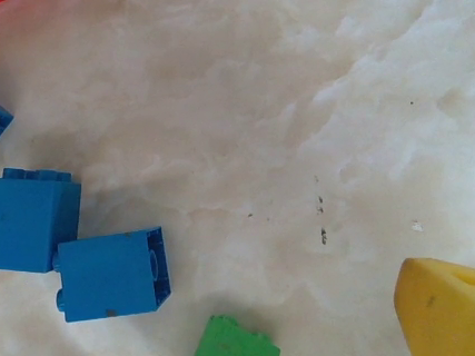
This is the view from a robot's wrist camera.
[request] If you reflected this image in a mirror held along its side edge, would the reflection show the blue brick at x=114, y=275 to the left or right of the green brick at x=229, y=353? Format: JSON
[reply] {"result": "right"}
[request] In a swap of the blue brick at x=114, y=275 and the green brick at x=229, y=353, is the blue brick at x=114, y=275's trip across the image toward the left or right? Format: JSON
[reply] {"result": "right"}
